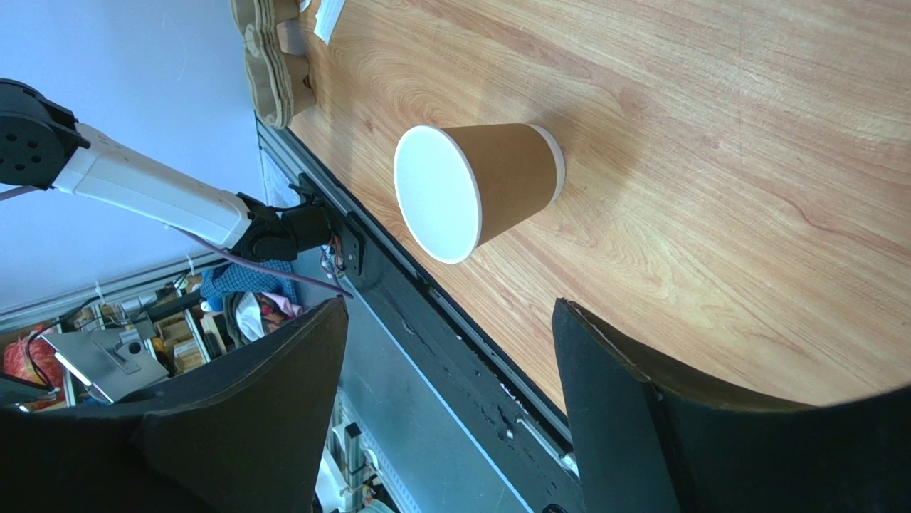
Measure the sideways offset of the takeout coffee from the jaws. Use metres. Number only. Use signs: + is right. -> +0.02
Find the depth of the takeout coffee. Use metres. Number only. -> 0.26
